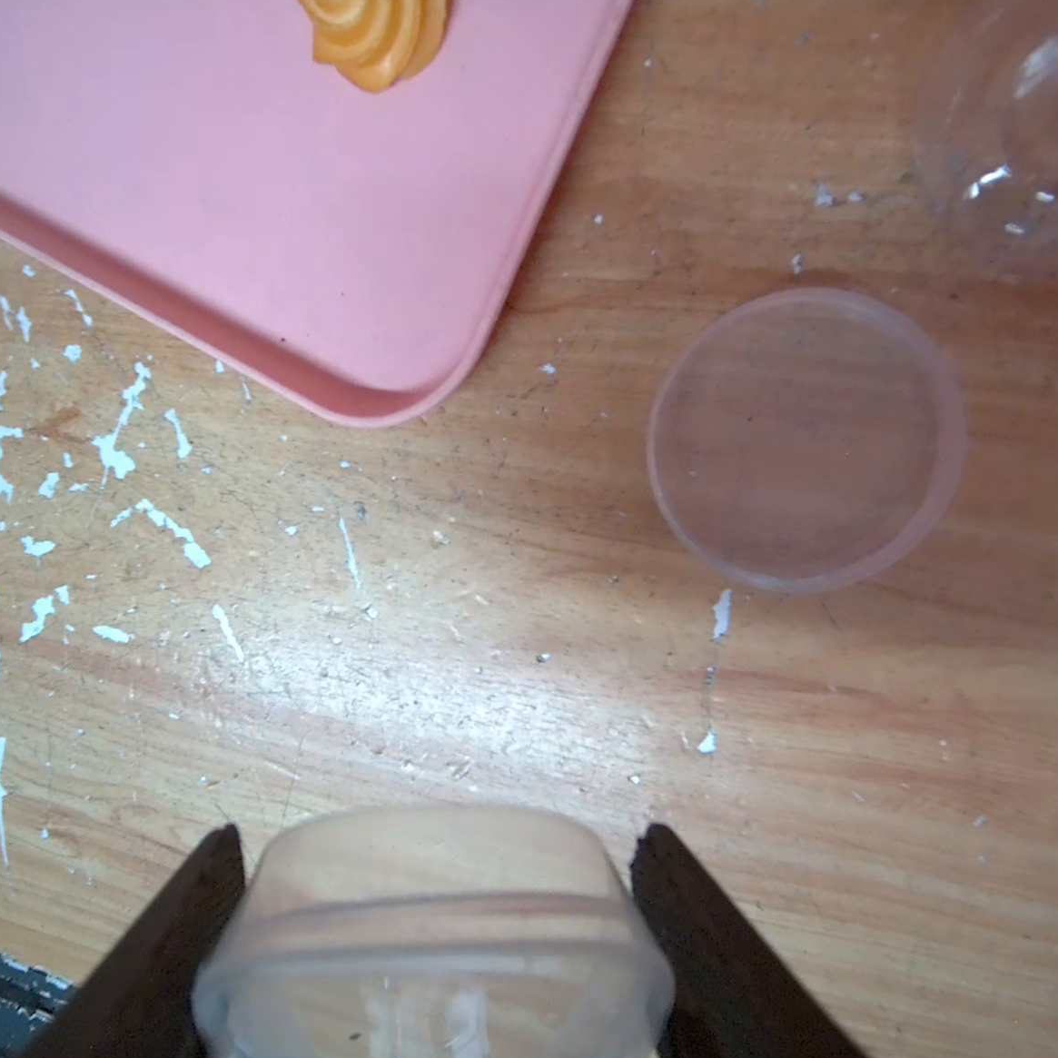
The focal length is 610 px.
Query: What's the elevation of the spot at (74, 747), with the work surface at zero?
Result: roughly 0.0 cm
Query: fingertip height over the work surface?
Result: roughly 8.2 cm
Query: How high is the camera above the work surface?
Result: roughly 16.6 cm
